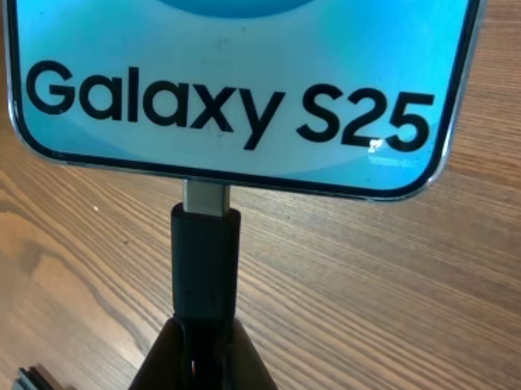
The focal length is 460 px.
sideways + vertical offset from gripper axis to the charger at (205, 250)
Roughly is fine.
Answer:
right by 0 centimeters, up by 2 centimeters
